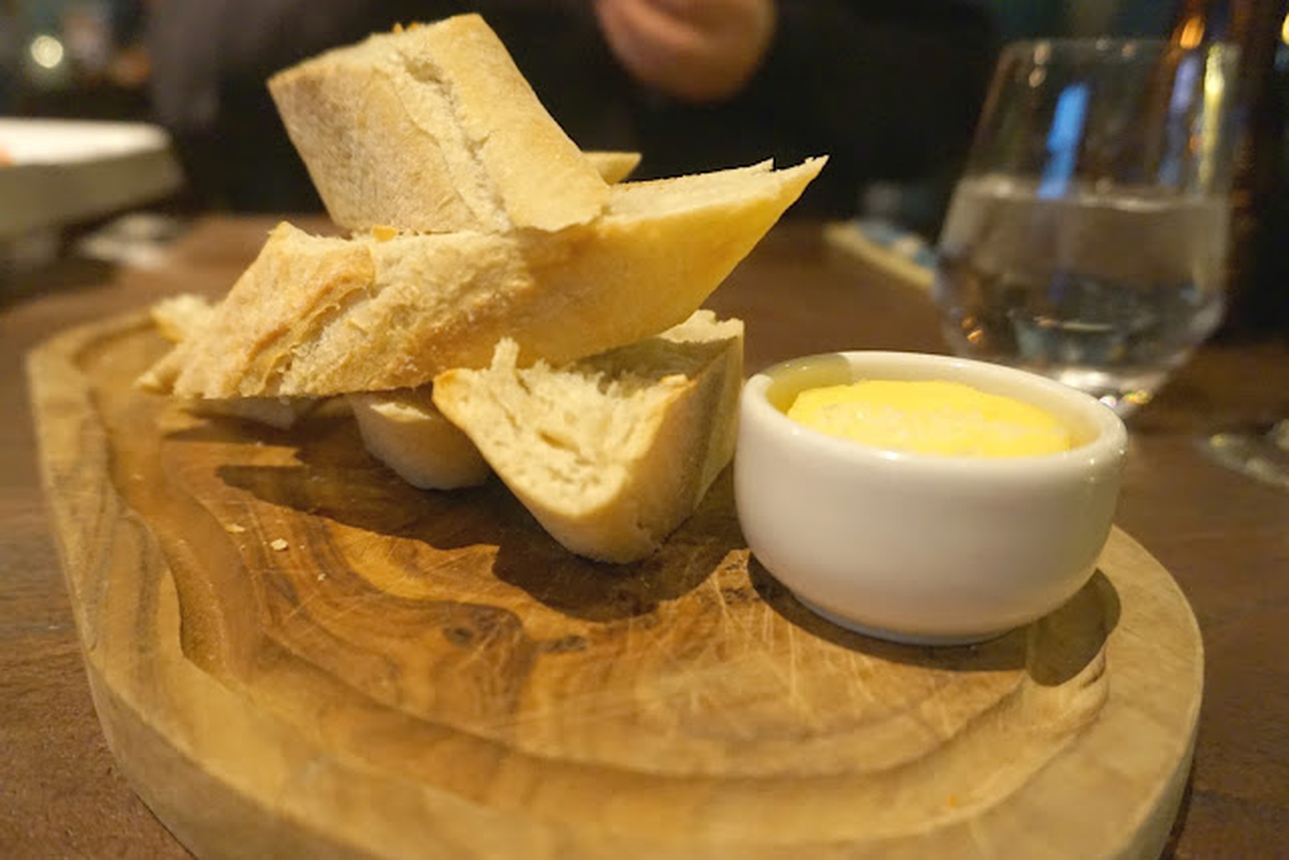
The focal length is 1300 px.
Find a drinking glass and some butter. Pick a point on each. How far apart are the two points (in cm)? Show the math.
Drinking glass: at (1092, 212), depth ≈ 34.5 cm
Butter: at (931, 419), depth ≈ 22.5 cm
Gap in the image plane ≈ 8.9 cm
Depth gap = 34.5 − 22.5 = 12.0 cm
Distance = √(gap in the image plane² + depth gap²) = √(8.9² + 12.0²) = 14.9 cm
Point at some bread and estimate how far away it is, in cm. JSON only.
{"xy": [480, 293], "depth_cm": 24.4}
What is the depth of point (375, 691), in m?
0.21
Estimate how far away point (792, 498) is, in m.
0.22
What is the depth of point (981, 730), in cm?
20.4
